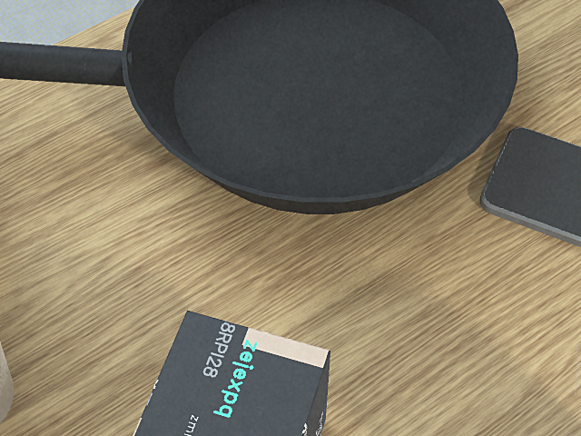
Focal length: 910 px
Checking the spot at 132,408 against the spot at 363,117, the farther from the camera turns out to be the spot at 363,117.
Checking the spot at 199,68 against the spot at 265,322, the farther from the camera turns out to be the spot at 199,68.
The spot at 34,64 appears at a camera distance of 53.5 centimeters.
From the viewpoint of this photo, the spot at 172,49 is 59.3 centimeters away.
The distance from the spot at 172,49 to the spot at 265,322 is 20.5 centimeters.
